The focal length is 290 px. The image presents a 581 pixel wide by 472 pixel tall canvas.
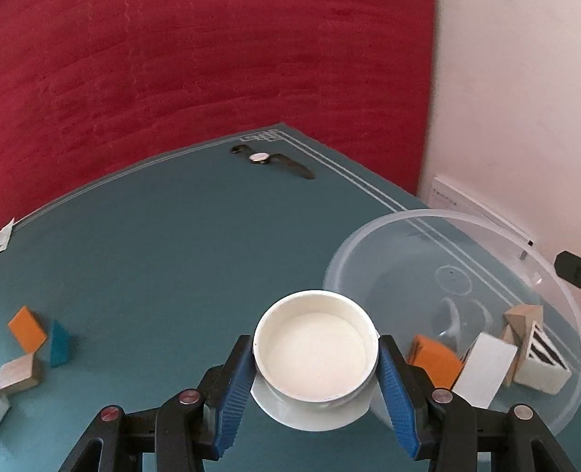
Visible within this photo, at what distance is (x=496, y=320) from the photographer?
185 mm

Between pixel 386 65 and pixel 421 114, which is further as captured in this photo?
pixel 421 114

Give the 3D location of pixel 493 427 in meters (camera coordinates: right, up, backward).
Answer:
(0.057, -0.053, -0.051)

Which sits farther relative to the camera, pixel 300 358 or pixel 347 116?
pixel 347 116

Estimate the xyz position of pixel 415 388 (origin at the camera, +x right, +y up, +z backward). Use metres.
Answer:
(0.037, -0.045, -0.071)

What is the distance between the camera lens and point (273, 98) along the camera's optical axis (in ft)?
1.88

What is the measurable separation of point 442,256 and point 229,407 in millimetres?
240

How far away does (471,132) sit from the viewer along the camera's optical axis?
26.72 inches

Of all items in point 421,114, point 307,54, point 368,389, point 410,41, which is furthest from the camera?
point 421,114

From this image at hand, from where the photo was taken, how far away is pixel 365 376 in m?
0.09

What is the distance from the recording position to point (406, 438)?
2.35 inches

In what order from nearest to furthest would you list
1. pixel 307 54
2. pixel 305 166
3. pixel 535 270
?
pixel 535 270 → pixel 305 166 → pixel 307 54

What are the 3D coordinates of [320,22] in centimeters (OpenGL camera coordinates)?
(5.2, 48.1, -50.6)

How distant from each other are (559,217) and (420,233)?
597mm

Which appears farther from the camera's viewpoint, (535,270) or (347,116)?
(347,116)

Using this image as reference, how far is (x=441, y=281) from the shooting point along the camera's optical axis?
0.22 meters

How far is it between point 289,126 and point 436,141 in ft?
1.71

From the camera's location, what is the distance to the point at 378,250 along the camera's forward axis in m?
0.23

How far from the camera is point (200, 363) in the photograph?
7.00 inches

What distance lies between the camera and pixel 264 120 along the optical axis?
0.59 m

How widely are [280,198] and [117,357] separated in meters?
0.25

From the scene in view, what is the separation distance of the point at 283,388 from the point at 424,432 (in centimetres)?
5.6

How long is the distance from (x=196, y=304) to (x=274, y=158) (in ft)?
0.89
